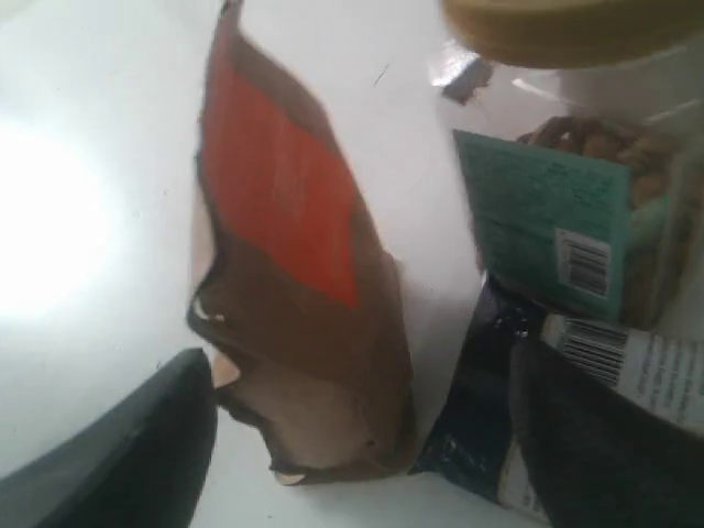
<question>How far forward along the tool axis does the dark-blue-and-white packet at (473, 418) sit relative to the gripper's fingertips?
A. 0.077 m
B. 0.009 m
C. 0.037 m
D. 0.018 m</question>
<answer>A. 0.077 m</answer>
<question>how do i move the hand so it points straight at the dark-blue-and-white packet at (473, 418), left/right and up/down
A. 0.048 m to the left; 0.068 m down
B. 0.048 m to the right; 0.068 m up
C. 0.048 m to the left; 0.068 m up
D. 0.048 m to the right; 0.068 m down</question>
<answer>D. 0.048 m to the right; 0.068 m down</answer>
<question>Per the end effector's camera, does it need to go up or down to point at the mustard-yellow lid at (572, 28)?
A. up
B. down</question>
<answer>A. up</answer>
<question>Compared with the jaws, is the mustard-yellow lid at (572, 28) on the left or the right?
A. left
B. right</question>
<answer>B. right</answer>
